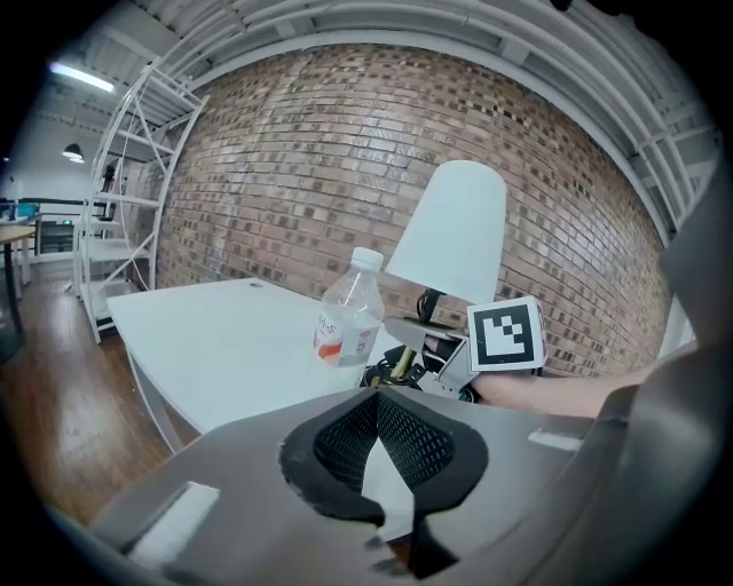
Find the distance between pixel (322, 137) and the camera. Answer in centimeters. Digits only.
61.1
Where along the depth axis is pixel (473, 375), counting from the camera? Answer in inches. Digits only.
5.8
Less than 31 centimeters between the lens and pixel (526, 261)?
no
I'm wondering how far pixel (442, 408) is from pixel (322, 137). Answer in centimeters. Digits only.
98.2
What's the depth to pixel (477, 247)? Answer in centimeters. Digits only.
17.2
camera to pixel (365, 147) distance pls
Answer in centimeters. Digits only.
60.1
